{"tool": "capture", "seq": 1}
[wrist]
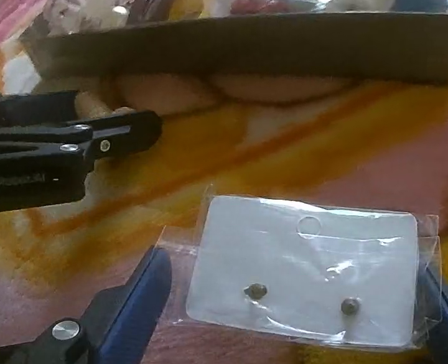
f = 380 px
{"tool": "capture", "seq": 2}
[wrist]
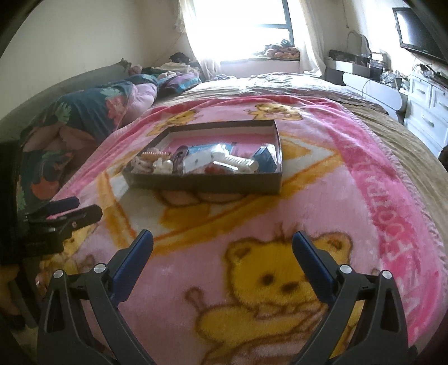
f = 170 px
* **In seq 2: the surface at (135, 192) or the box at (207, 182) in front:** The box at (207, 182)
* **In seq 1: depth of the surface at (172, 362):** 12 centimetres
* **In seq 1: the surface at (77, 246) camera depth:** 16 centimetres
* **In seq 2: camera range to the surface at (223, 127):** 44 centimetres
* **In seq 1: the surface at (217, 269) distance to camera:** 11 centimetres
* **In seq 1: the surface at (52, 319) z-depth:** 14 centimetres
